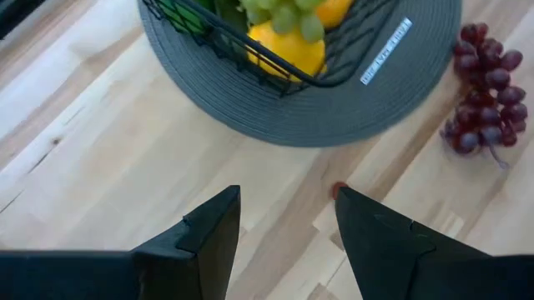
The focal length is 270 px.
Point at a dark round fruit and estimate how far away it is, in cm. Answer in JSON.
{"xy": [497, 77], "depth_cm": 25.8}
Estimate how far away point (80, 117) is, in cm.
26.9
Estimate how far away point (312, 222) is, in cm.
28.1
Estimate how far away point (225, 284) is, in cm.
8.3
